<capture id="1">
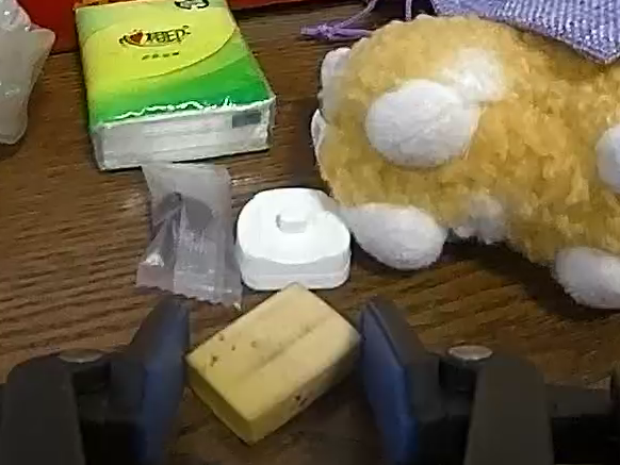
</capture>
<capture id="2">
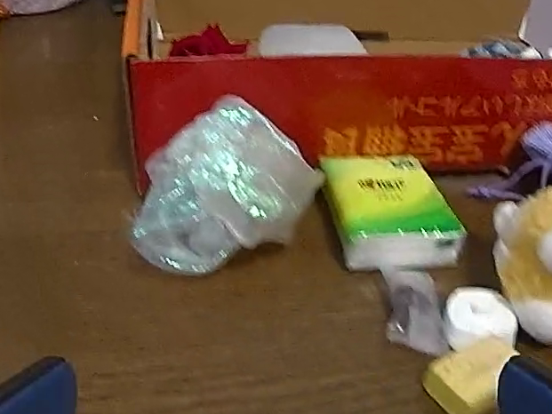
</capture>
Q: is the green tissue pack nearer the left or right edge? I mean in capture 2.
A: Right.
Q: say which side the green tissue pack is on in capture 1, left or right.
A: Left.
